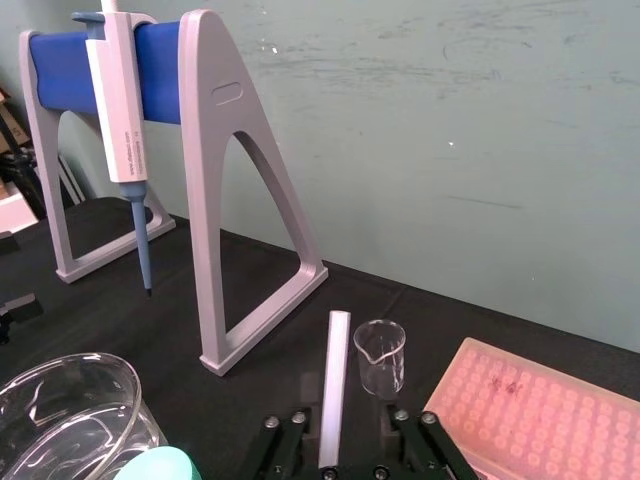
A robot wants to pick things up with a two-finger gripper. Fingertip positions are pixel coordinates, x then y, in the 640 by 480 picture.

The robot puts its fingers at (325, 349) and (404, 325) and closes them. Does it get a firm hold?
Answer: No

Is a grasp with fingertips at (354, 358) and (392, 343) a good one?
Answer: No

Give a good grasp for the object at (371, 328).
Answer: [[342, 364], [418, 363]]

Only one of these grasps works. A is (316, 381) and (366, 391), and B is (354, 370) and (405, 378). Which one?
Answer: A

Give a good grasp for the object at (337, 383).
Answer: [[306, 382], [375, 387]]

